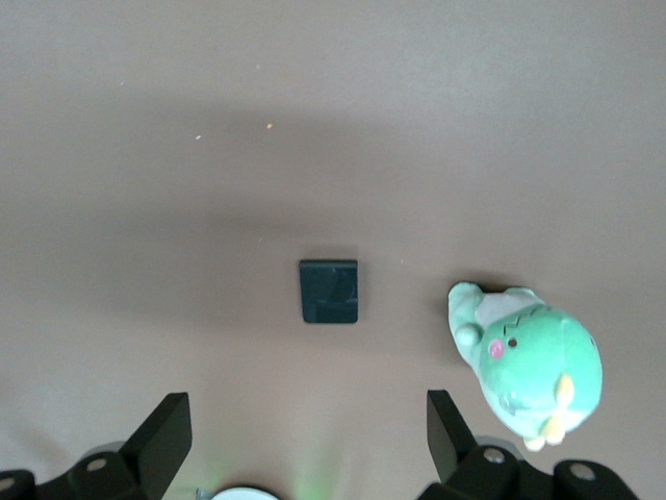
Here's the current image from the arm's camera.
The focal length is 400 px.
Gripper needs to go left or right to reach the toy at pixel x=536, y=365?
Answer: right
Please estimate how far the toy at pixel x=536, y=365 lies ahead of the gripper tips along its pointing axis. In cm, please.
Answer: 16.1 centimeters
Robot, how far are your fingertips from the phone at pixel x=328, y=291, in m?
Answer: 0.330 meters
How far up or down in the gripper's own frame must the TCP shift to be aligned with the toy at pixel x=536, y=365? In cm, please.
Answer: 5.3 centimeters down
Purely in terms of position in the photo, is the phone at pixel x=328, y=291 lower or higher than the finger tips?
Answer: higher
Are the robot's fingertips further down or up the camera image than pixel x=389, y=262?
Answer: down
